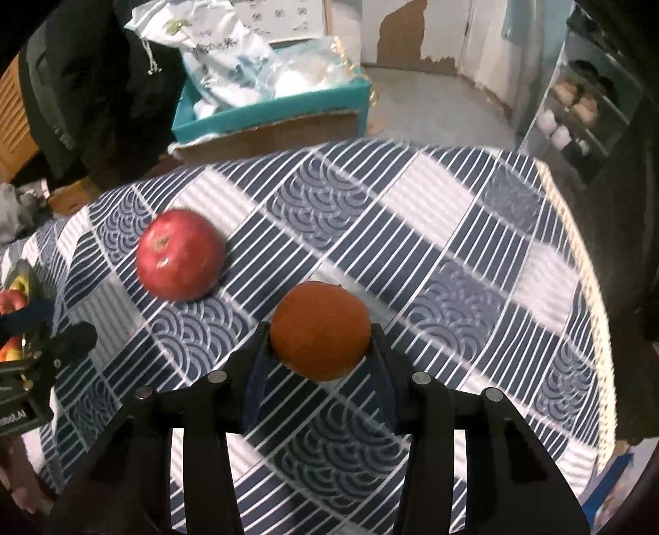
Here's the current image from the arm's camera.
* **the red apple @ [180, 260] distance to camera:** 15.0 centimetres
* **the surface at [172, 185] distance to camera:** 22.0 centimetres
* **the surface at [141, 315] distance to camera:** 18.3 centimetres
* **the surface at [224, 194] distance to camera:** 21.5 centimetres
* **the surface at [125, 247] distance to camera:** 20.7 centimetres
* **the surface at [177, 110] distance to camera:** 35.0 centimetres
